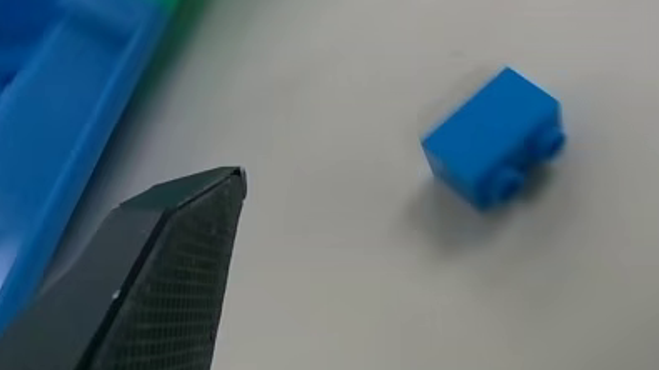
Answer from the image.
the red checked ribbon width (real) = Not found.
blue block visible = Yes.
